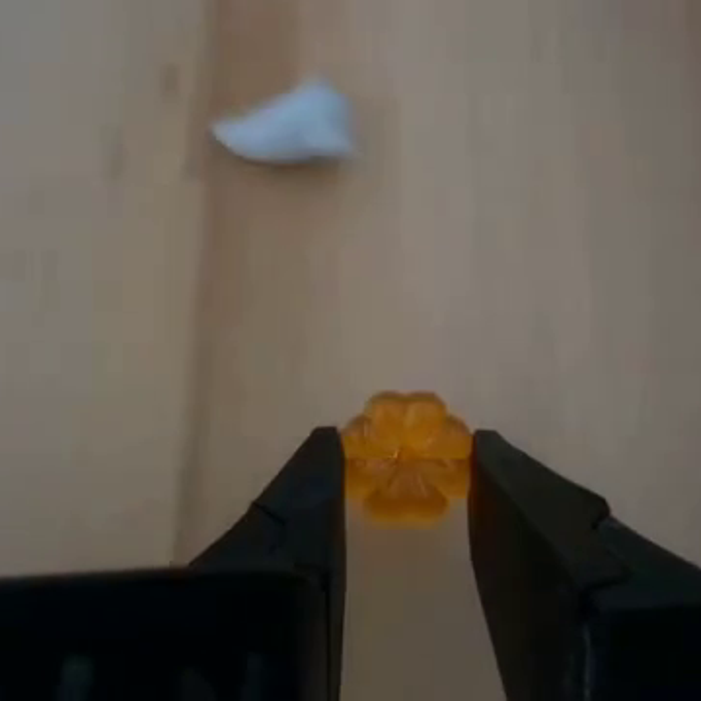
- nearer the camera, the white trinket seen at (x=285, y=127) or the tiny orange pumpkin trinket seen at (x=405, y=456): tiny orange pumpkin trinket
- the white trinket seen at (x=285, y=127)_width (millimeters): 16
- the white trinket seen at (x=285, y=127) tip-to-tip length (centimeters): 3.3
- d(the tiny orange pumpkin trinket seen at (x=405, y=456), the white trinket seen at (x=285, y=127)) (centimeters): 8.3
